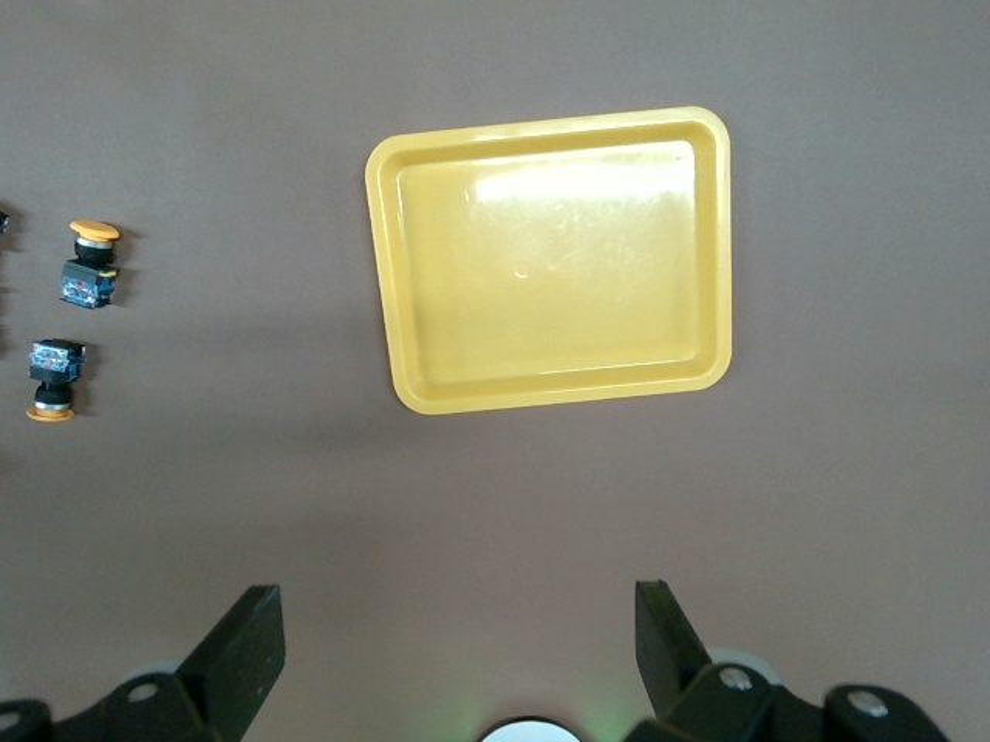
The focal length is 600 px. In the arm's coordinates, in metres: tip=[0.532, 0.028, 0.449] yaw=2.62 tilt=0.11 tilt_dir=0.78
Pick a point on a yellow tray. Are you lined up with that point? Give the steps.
Yellow tray: pixel (395, 356)
Spot straight below the gripper: (495, 335)
Error right in the picture: about -0.098 m
Error up in the picture: about -0.016 m
Picture right, in the arm's axes = (cos(yaw), sin(yaw)) = (cos(2.62), sin(2.62)) = (-0.867, 0.498)
Picture up, in the arm's axes = (-sin(yaw), cos(yaw)) = (-0.498, -0.867)
Move = error right * picture right + error up * picture up = -0.098 * (-0.867, 0.498) + (-0.016) * (-0.498, -0.867) = (0.093, -0.035) m
Target = tip + move = (0.532, 0.028) + (0.093, -0.035) = (0.625, -0.007) m
Length of the move = sqrt(0.093^2 + (-0.035)^2) = 0.099 m
Lined up (within 0.02 m)? 0.099 >= 0.02, so no
